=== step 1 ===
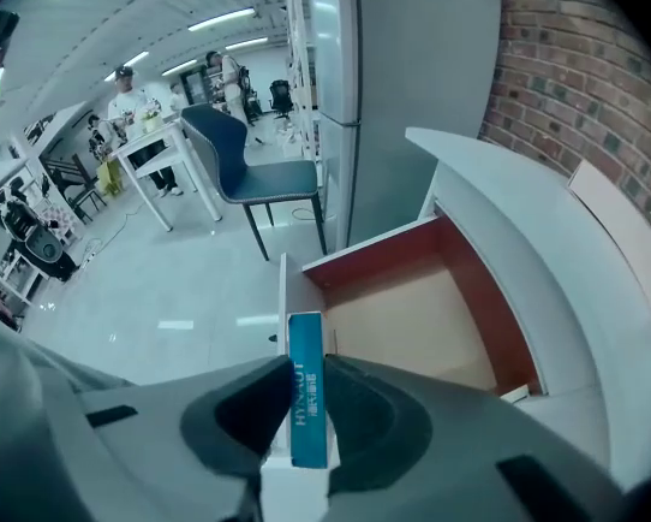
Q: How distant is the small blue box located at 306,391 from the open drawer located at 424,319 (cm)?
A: 28.5
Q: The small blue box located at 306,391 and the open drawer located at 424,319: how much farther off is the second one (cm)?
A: 20.8
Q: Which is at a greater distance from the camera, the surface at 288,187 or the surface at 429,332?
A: surface at 288,187
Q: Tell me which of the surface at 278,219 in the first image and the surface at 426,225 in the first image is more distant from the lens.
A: surface at 278,219 in the first image
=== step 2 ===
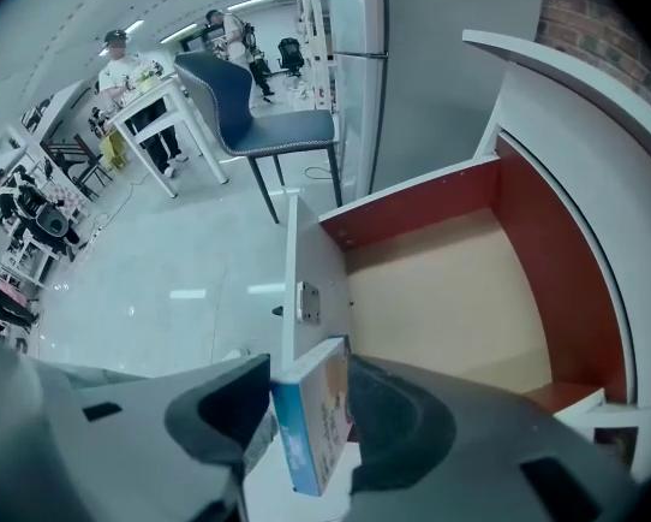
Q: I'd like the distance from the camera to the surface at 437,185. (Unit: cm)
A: 21.9
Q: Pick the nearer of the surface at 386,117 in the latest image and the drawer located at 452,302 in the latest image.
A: drawer located at 452,302 in the latest image
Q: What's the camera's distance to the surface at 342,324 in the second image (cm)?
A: 25.1
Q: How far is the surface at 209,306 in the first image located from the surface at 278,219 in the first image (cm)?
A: 74.0
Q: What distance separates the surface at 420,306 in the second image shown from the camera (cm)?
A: 24.7
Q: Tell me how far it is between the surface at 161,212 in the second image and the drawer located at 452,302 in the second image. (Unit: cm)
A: 177.6
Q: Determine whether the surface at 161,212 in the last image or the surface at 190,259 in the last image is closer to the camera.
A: surface at 190,259 in the last image
